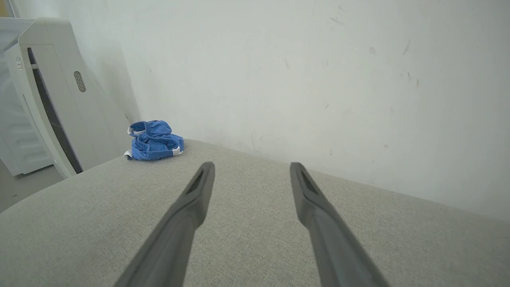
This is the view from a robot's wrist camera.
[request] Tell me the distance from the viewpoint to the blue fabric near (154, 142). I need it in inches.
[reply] Estimated at 20.8 in.
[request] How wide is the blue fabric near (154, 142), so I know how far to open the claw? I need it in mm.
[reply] roughly 129 mm
